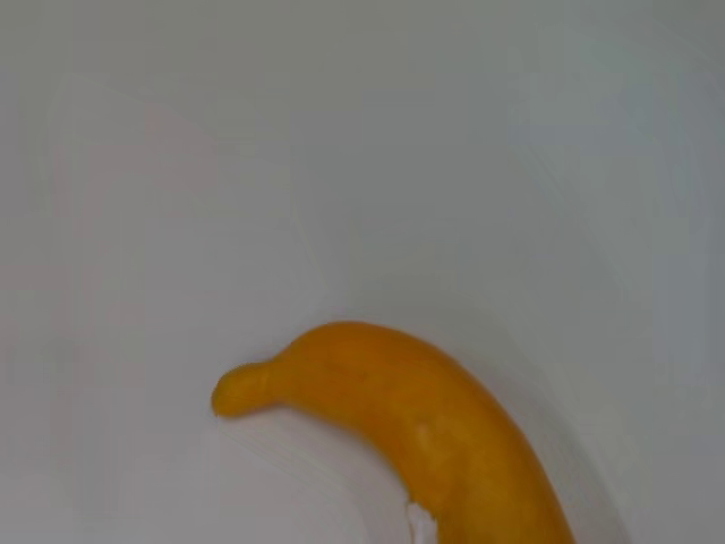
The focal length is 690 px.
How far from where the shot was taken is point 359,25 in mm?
299

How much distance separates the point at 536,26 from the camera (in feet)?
0.90

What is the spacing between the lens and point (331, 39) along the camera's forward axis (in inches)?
11.75

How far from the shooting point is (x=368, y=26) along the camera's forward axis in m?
0.30

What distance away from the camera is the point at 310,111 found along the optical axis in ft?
0.93

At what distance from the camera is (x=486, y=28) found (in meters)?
0.28

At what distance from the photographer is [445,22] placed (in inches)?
11.33

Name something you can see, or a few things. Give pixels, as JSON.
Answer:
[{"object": "banana", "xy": [443, 436]}]
